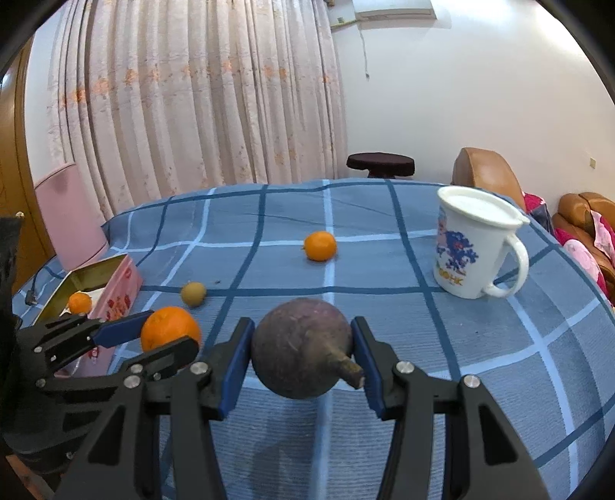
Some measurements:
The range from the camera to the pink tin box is 21.1 centimeters.
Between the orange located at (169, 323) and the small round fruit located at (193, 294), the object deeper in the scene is the small round fruit.
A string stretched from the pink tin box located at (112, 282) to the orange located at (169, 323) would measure 15.5 centimeters.
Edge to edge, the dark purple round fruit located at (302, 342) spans 4.6 centimeters.
